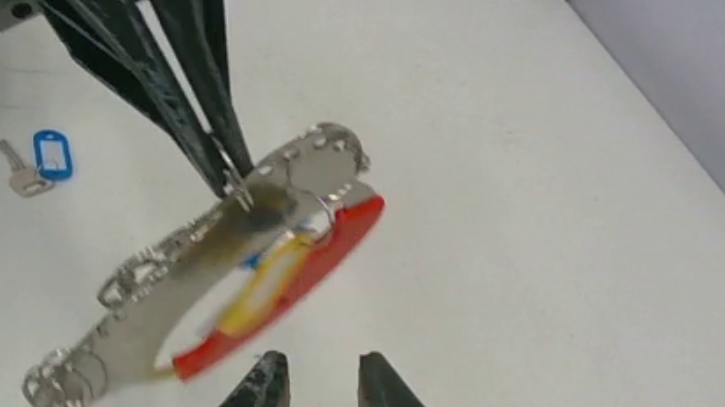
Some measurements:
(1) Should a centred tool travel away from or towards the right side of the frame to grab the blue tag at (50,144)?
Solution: away from
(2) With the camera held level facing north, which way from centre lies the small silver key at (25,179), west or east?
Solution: west
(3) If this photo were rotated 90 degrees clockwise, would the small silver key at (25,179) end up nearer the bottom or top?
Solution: top
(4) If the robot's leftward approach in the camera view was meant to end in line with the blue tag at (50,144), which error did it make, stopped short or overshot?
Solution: stopped short
